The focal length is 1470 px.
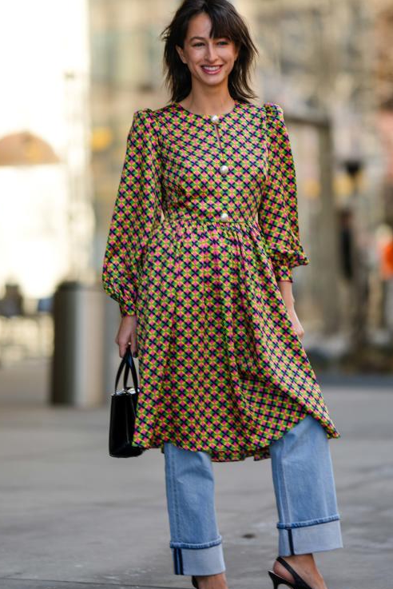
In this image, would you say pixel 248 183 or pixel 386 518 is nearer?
pixel 248 183

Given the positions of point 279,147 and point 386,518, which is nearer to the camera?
point 279,147

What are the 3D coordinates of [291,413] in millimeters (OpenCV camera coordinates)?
(266, 331, 4082)

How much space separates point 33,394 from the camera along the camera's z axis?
41.9 ft

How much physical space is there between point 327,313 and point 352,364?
6632 millimetres

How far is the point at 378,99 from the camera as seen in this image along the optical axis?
2530cm

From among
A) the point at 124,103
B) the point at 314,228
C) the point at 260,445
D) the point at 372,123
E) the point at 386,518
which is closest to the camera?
the point at 260,445

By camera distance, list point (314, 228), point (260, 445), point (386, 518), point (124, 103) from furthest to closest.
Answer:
point (314, 228) > point (124, 103) > point (386, 518) > point (260, 445)

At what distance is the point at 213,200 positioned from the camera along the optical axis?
417 centimetres

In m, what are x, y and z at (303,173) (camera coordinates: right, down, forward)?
(1.54, -1.76, 21.27)

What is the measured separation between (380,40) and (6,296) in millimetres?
10887

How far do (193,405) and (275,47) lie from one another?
710 inches

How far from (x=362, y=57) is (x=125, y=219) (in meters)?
20.7

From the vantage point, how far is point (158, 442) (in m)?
4.17

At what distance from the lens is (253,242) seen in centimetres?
420

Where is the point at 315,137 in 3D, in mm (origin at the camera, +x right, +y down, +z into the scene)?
(1706, -2251, 21113)

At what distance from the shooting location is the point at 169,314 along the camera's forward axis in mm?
4137

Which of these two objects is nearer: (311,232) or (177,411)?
(177,411)

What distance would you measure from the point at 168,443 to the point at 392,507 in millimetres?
2167

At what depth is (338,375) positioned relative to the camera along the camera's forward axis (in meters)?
14.1

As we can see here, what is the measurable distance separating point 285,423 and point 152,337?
1.47ft

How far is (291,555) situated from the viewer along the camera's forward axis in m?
4.14

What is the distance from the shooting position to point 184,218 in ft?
13.8
